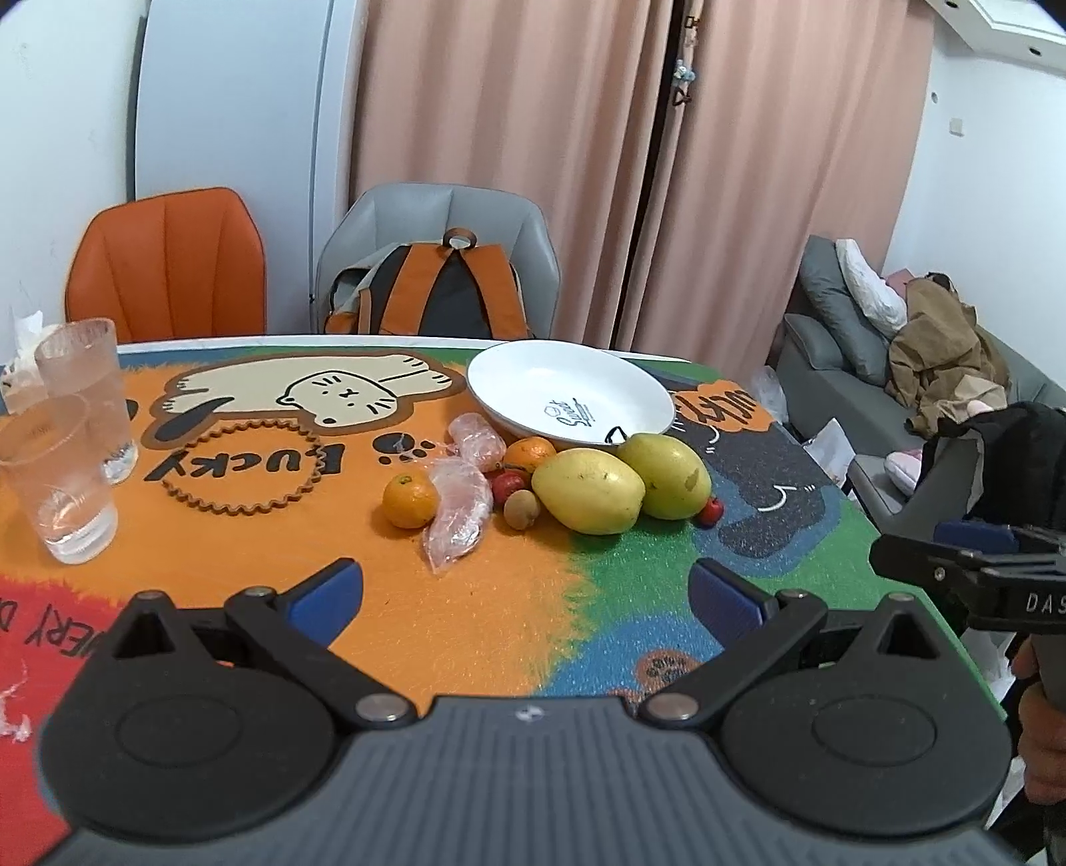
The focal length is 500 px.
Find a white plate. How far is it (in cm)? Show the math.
Pixel: (564, 392)
Edges: (467, 377), (673, 409)
Size in the image = √((673 - 467)² + (409 - 377)²) = 208 px
Actual size ≈ 20.3 cm
Depth = focal length · actual size / size in the image = 500 · 20.3 / 208 = 48.8 cm
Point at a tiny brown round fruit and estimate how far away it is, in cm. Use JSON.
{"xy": [524, 506], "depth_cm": 34.8}
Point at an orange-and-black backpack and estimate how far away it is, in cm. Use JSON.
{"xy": [427, 290], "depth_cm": 82.0}
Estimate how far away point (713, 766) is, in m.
0.047
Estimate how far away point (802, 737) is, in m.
0.048
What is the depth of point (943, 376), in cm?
149.1
